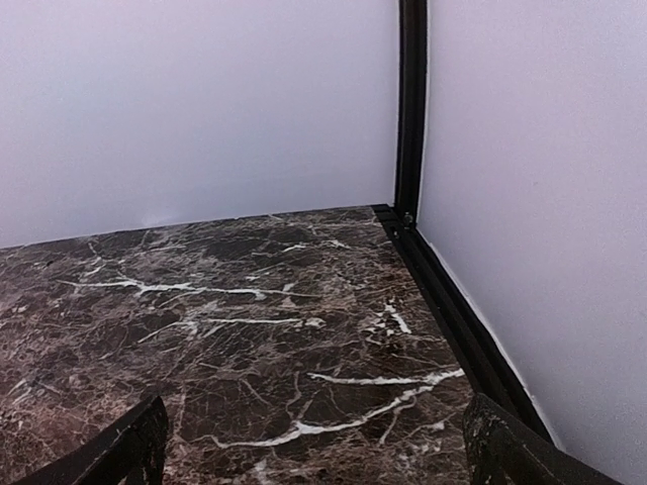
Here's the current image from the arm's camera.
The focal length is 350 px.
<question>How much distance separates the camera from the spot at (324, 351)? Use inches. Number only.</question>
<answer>10.4</answer>
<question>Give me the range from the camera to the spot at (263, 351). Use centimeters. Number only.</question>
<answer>26.7</answer>
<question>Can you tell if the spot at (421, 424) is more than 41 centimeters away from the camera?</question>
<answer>No.</answer>
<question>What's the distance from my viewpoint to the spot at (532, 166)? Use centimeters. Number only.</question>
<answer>24.1</answer>
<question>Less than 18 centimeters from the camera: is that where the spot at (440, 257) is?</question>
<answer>No.</answer>
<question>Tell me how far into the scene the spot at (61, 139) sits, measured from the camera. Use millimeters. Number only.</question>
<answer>402</answer>
